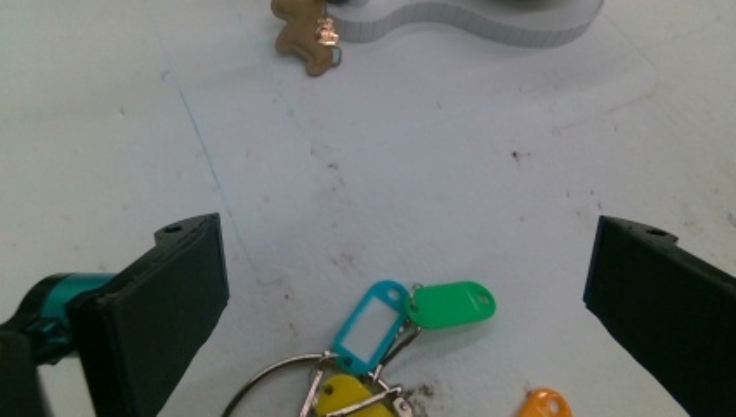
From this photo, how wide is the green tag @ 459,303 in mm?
20 mm.
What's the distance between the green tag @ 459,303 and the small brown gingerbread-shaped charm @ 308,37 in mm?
184 mm.
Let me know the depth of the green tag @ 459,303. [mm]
180 mm.
